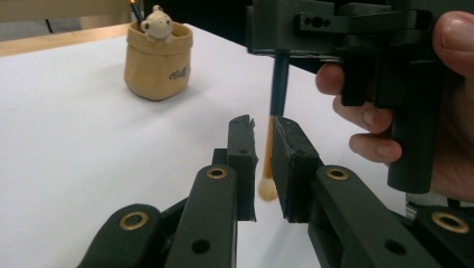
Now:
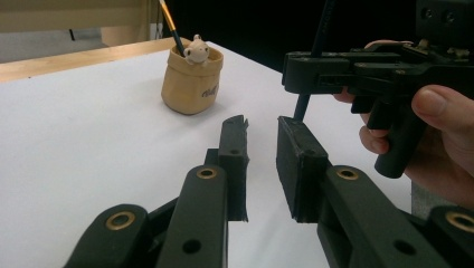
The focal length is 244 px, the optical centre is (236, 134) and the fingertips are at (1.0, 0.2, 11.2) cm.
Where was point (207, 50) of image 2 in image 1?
[169, 24]
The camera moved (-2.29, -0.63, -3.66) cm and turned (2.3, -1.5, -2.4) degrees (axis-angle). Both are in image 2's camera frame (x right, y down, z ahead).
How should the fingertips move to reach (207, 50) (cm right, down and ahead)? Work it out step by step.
Match in image 1: (169, 24)
Lens distortion: small
Corrected for the turn = (169, 24) rotated by (-2.3, 1.5, 2.4) degrees = (181, 34)
Shift in x = 181 - 207 = -26 px
Pixels from centre = 181 - 236 = -55 px
Depth = (focal length · move right - pixels from centre · move ahead) / shift = (244 · (-2.29) - (-55) · (-3.66)) / (-26) = (-558.76 - 201.3) / (-26) = -760.06 / (-26) = 29.2 cm
Right of the camera = (x - centre x) · depth / focal length = (207 - 236) · 29.2 / 244 = -3.5 cm
Down from the camera = (y - centre y) · depth / focal length = (50 - 134) · 29.2 / 244 = -10.1 cm
From the fingertips = (right, down, depth) - fingertips = (-3.5, -10.1, 29.2) - (1.0, 0.2, 11.2) = (-4.5, -10.3, 18.0) cm
Between the fingers? no
